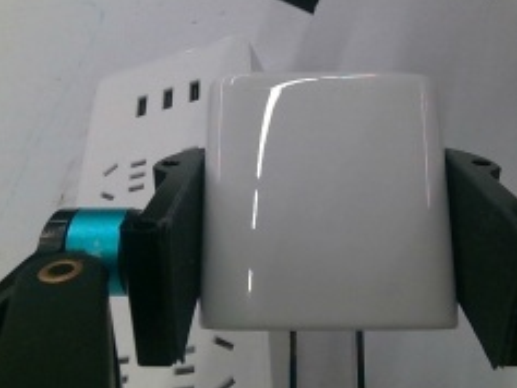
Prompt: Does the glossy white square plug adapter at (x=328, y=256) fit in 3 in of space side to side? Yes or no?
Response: Yes.

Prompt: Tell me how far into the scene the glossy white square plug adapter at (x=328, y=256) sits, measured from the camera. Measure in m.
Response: Depth: 0.077 m.

